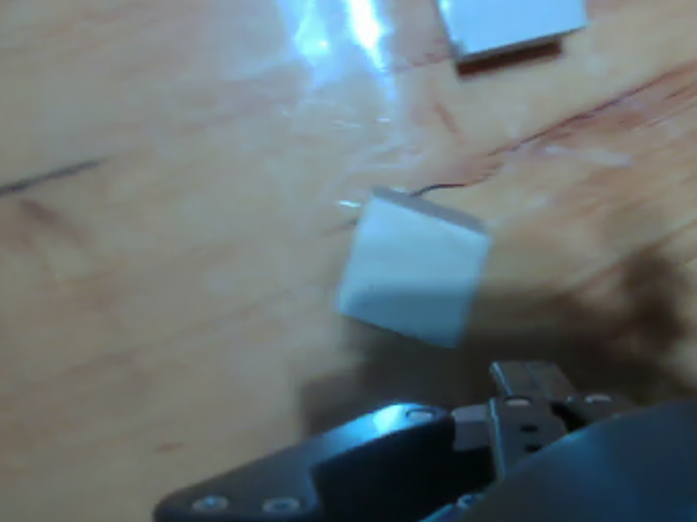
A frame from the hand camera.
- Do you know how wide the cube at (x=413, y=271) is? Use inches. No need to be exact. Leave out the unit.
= 2
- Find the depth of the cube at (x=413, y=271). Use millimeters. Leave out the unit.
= 359
